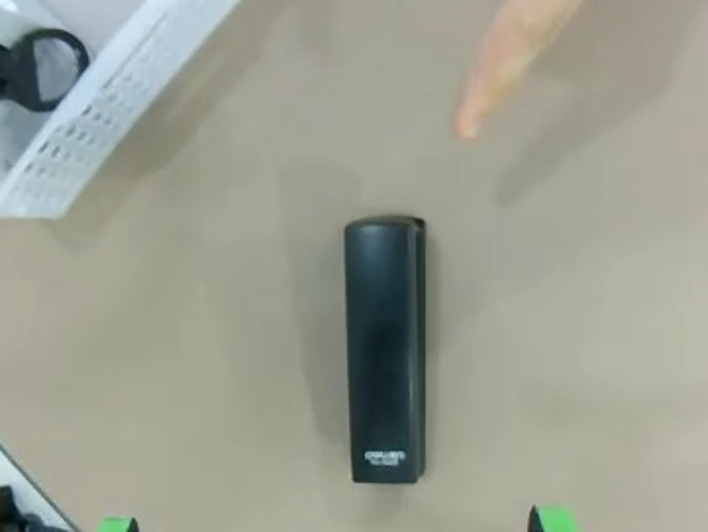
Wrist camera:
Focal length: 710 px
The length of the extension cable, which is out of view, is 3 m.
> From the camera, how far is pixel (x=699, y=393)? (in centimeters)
approximately 30.8 centimetres
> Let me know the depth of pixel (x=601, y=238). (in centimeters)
approximately 32.1 centimetres
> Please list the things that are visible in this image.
Black stapler, white basket, black-handled item, fingertip, green-tipped gripper
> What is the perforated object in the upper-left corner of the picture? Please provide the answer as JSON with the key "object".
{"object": "white basket"}
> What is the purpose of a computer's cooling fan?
A cooling fan moves air through a computer to prevent its components from overheating.
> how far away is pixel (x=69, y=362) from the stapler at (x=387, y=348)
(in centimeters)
approximately 17.7 centimetres
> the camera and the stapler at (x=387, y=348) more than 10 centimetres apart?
yep
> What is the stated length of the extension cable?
The stated length of the extension cable is 3 m.
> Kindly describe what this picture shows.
The picture shows a black object lying on a plain beige surface, with part of a white perforated basket at the upper left and part of a hand at the upper right.
